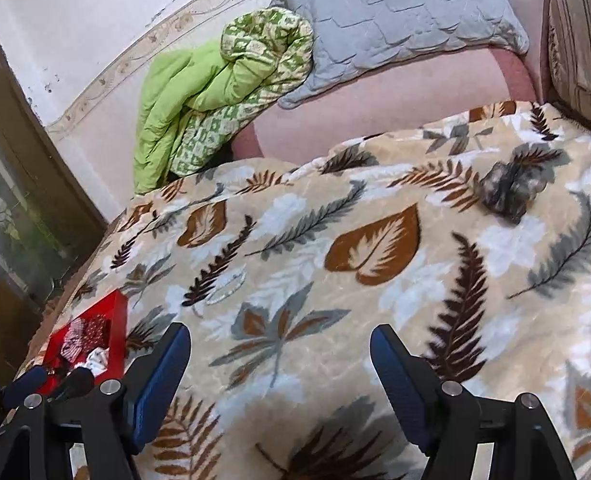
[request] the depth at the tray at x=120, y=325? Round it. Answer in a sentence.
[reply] Along the camera's viewing axis, the tray at x=120, y=325 is 44 cm out.
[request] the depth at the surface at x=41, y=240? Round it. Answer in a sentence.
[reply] Along the camera's viewing axis, the surface at x=41, y=240 is 88 cm out.
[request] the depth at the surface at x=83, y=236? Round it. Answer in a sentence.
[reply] Along the camera's viewing axis, the surface at x=83, y=236 is 109 cm out.
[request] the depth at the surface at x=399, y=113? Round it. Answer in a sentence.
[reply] Along the camera's viewing axis, the surface at x=399, y=113 is 58 cm out.
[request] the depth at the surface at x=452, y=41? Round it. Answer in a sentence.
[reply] Along the camera's viewing axis, the surface at x=452, y=41 is 49 cm out.
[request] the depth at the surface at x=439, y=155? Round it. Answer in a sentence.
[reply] Along the camera's viewing axis, the surface at x=439, y=155 is 48 cm out.
